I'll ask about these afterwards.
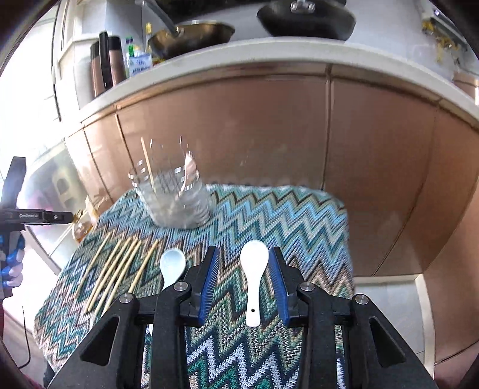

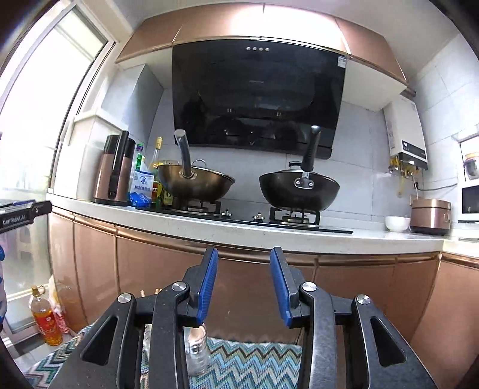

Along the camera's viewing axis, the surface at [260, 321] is 41.9 cm out.
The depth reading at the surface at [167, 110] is 106.3 cm.
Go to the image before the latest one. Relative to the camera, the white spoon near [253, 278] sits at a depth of 25.3 cm.
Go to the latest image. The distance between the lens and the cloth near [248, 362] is 32.3 cm.
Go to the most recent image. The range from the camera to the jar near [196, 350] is 26.9 cm.
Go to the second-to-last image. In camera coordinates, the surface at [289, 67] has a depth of 26.8 cm.
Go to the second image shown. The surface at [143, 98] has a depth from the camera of 86.4 cm.
